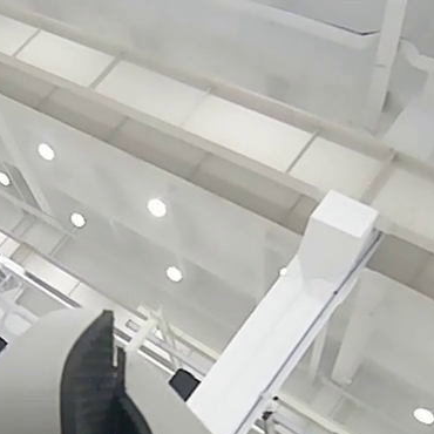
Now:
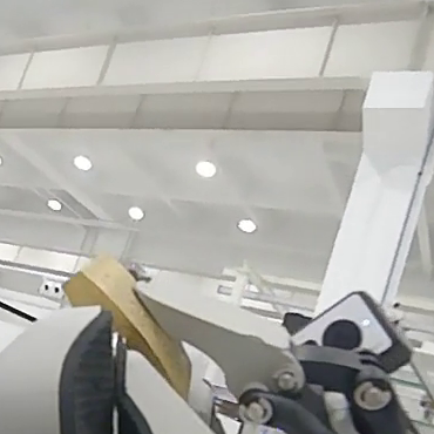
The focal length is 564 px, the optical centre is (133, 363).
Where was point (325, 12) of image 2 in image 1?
[311, 119]
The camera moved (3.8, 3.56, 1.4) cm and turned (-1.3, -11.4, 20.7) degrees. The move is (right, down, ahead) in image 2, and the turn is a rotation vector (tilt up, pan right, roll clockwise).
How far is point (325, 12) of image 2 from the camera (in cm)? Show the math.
Same point in image 1: (311, 119)
Lens distortion: too large to triangulate
Depth: about 454.8 cm
